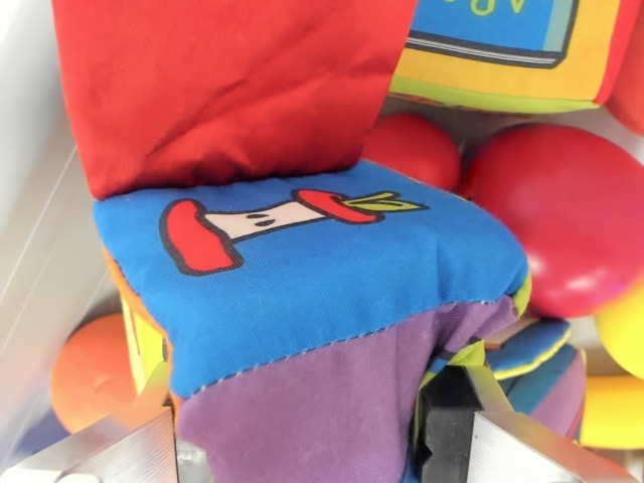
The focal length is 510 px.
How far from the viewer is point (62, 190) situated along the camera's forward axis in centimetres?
14.7

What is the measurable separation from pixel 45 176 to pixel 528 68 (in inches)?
5.42

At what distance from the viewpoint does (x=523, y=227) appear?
7.28 inches

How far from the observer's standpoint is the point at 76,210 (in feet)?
0.535

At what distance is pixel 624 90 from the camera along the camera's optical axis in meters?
0.195

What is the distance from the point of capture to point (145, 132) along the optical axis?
9.6 cm

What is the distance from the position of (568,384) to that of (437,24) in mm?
142

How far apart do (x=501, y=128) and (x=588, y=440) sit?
0.514ft

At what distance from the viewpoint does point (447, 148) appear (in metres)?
0.196

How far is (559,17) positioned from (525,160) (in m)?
0.054

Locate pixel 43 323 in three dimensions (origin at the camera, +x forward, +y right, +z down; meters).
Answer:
(0.199, -0.111, 0.031)

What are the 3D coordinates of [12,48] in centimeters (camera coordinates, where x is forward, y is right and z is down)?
(11.4, -7.1, -4.3)

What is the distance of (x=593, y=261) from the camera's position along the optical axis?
180mm

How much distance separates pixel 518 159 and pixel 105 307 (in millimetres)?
190

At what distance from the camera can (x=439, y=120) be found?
0.736 ft

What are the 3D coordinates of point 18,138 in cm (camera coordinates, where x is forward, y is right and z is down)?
(12.2, -7.4, -2.5)

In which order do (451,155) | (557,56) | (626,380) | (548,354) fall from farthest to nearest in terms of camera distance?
(626,380) → (451,155) → (548,354) → (557,56)

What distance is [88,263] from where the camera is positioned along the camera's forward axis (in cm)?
20.2

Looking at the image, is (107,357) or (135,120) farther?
(107,357)

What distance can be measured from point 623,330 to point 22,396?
267 mm

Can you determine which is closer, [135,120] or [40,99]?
[135,120]

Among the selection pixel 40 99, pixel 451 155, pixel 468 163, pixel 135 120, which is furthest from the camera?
pixel 468 163

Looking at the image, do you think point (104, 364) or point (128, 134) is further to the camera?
point (104, 364)
